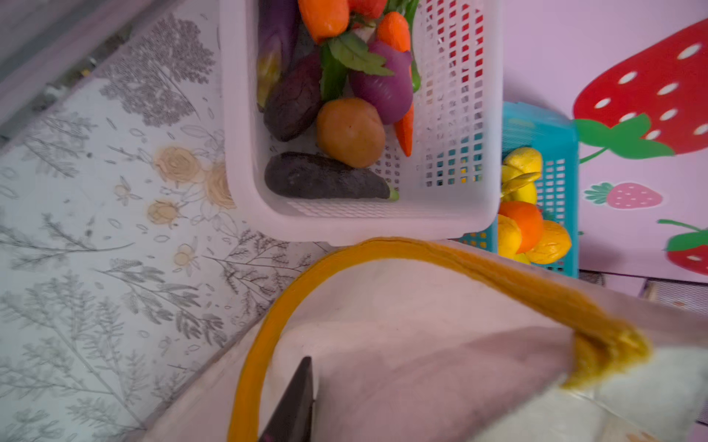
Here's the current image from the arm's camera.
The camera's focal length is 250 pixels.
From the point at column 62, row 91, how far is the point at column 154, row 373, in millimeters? 209
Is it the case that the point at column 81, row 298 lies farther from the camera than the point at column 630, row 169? No
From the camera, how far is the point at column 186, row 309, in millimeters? 216
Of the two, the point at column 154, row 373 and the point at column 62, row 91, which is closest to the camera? point at column 62, row 91
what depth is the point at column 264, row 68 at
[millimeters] 207
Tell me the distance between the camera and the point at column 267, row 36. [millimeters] 204
